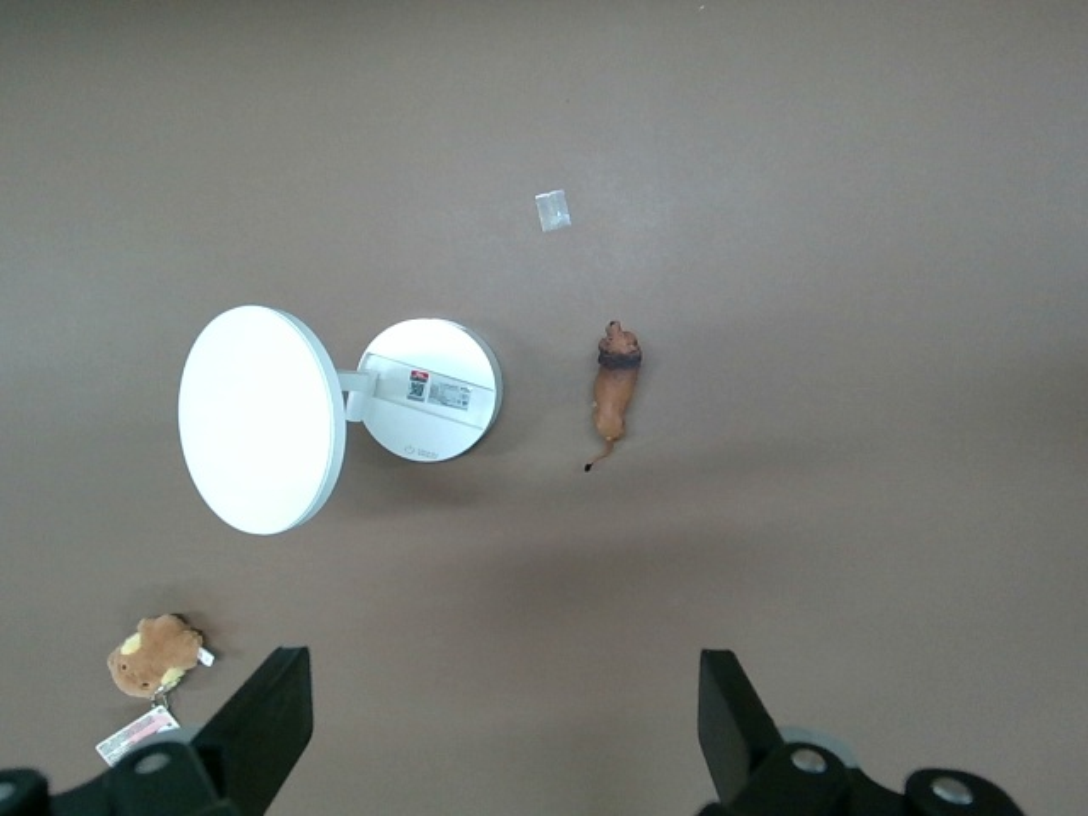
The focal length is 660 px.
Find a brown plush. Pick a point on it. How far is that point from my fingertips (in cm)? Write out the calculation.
Where the fingertips would meet: pixel (507, 664), depth ≈ 16.4 cm
Brown plush: pixel (148, 663), depth ≈ 57.9 cm
Ahead = object depth - fingertip depth = 57.9 - 16.4 = 41.5 cm
Right of the fingertips ≈ -34.5 cm
Down from the fingertips ≈ 15.8 cm
Distance = √(ahead² + right² + down²) = √(41.5² + (-34.5)² + 15.8²) = 56.2 cm
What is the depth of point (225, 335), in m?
0.342
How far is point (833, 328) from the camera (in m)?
0.536
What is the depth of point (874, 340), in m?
0.535
